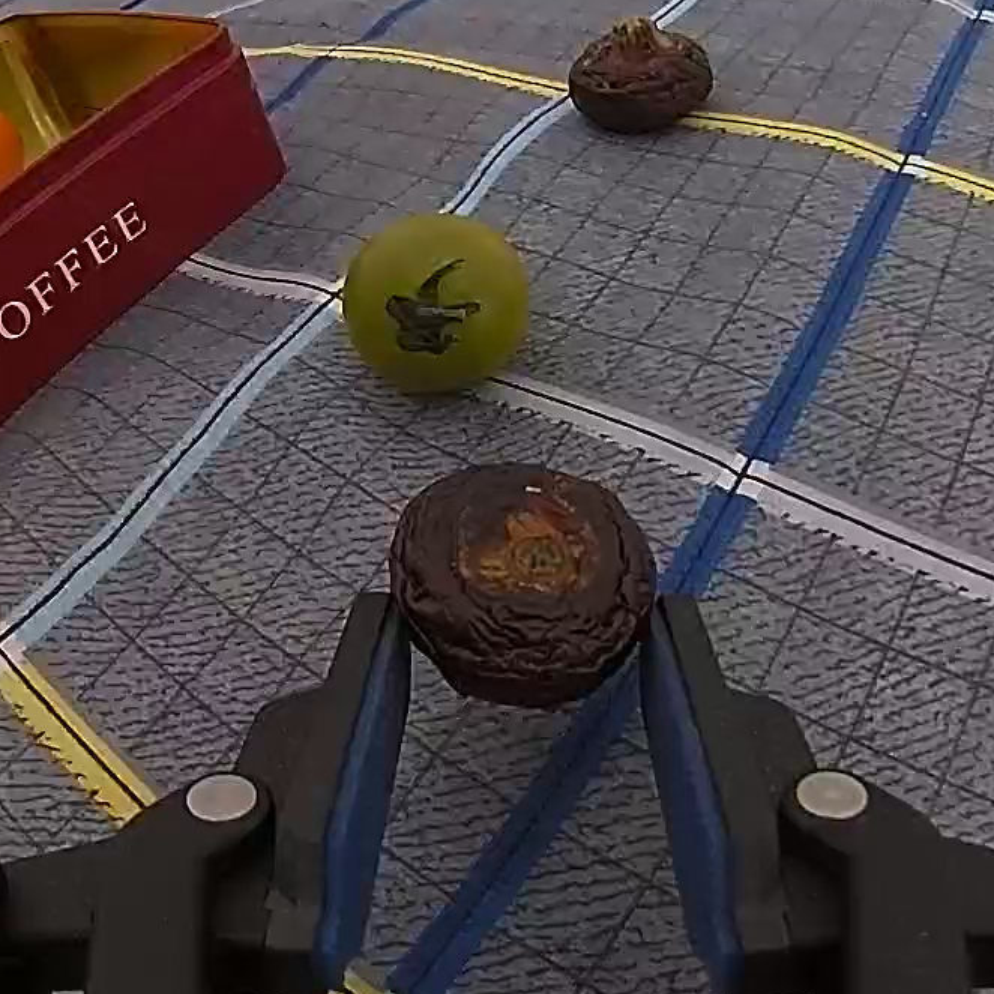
**If the image is read out row by row starting from the top, is the green tomato at column 434, row 301 reached after the dark wrinkled fruit at column 524, row 581?
A. no B. yes**
A.

**Is `depth(the dark wrinkled fruit at column 524, row 581) - depth(the green tomato at column 434, row 301)` negative or positive?
A. negative B. positive**
A.

